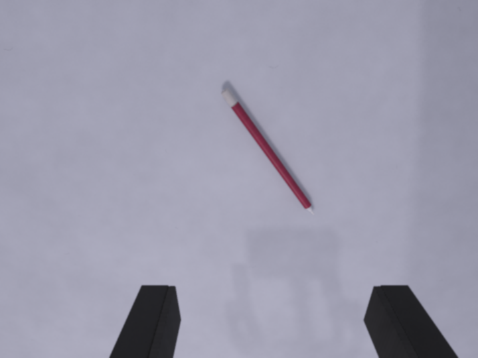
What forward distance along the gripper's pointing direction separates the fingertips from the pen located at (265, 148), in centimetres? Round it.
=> approx. 14 centimetres
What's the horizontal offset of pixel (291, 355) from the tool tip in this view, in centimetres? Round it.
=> right: 5 centimetres
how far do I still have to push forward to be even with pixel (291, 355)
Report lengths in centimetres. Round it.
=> approx. 14 centimetres
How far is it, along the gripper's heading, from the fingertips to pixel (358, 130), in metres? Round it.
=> approx. 0.15 metres
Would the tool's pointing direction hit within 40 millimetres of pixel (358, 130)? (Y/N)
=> N
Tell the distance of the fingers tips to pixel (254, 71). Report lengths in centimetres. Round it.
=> approx. 16 centimetres
